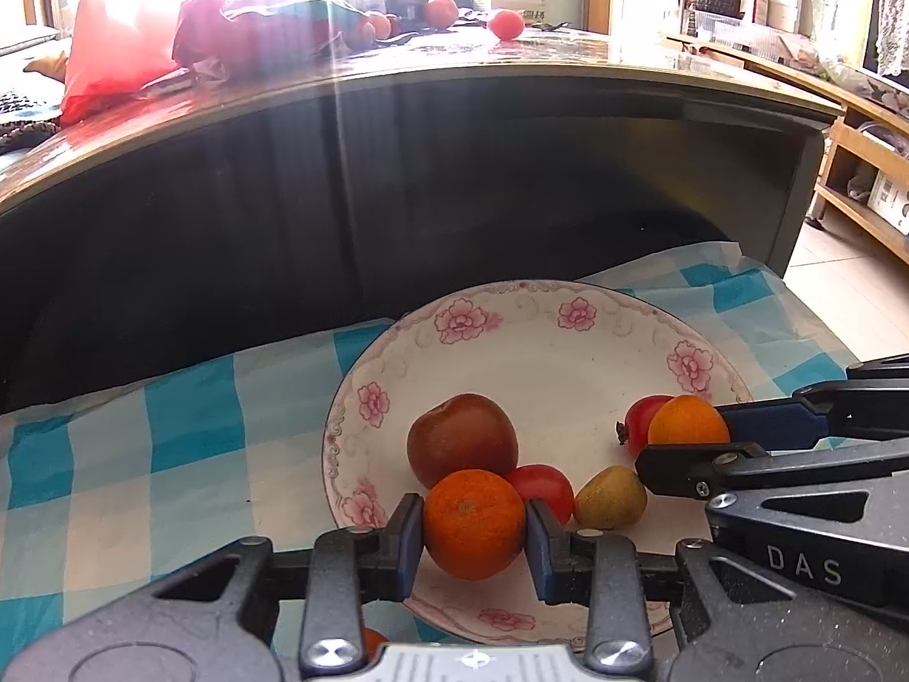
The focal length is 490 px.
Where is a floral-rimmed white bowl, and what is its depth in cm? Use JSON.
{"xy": [563, 354], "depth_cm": 24.4}
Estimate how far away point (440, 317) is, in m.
0.237
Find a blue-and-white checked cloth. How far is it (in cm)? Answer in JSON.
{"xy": [106, 490], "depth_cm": 19.7}
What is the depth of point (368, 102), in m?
0.174
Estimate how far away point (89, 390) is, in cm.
22.7
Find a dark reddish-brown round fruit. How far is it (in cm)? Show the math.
Position in the image: (468, 431)
Edge pixels: (406, 447), (513, 429)
Apparent size = sqrt((513 - 406)^2 + (447 - 429)^2) = 109 px
Actual size ≈ 4.0 cm
Depth = focal length * actual size / apparent size = 490 * 4.0 / 109 = 18.0 cm
